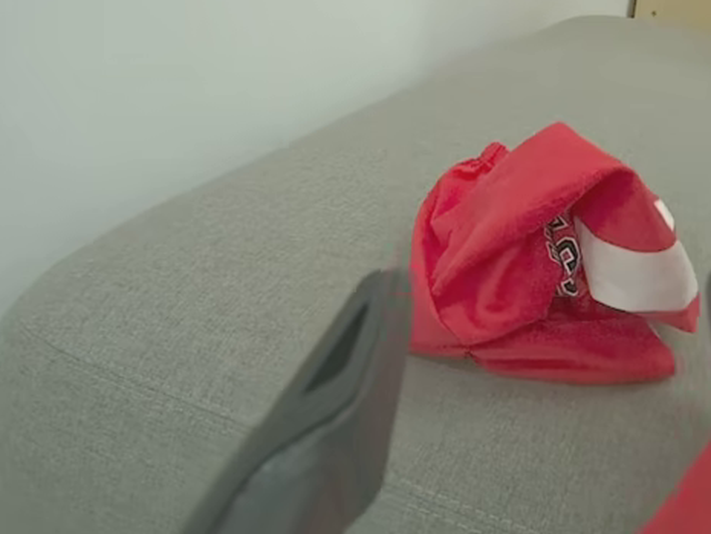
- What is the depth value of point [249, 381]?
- 41.0 cm.
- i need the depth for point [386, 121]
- 66.9 cm.
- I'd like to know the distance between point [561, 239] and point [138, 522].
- 25.9 cm.
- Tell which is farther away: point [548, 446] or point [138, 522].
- Point [138, 522].
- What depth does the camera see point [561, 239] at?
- 35.4 cm.
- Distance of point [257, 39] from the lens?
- 73.2 cm.
